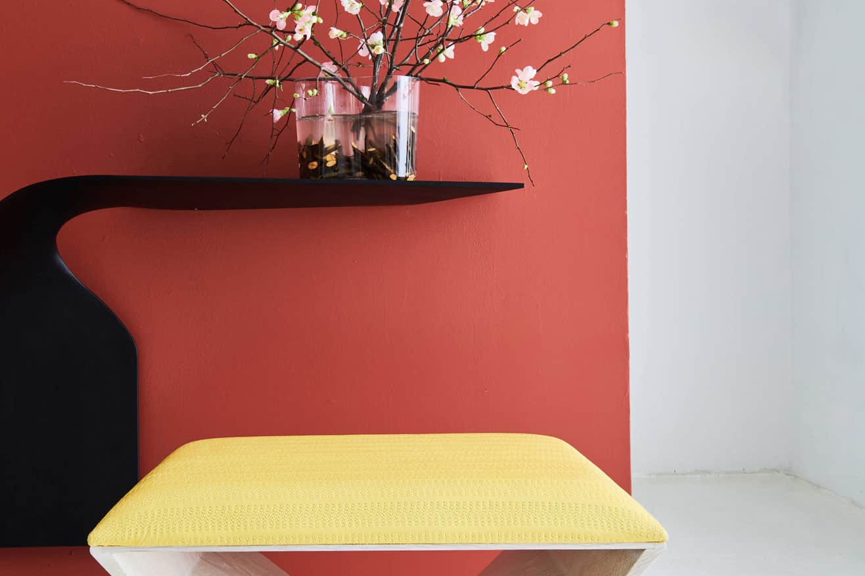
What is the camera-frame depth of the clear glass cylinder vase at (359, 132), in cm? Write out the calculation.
Edges: (295, 128), (417, 128)
Actual span parallel to the image plane ≈ 23.1 cm
Span in pixels = 417 - 295 = 122 px
Focal length ≈ 990 px
Distance = focal length * actual span / span in pixels = 990 * 23.1 / 122 = 187.5 cm
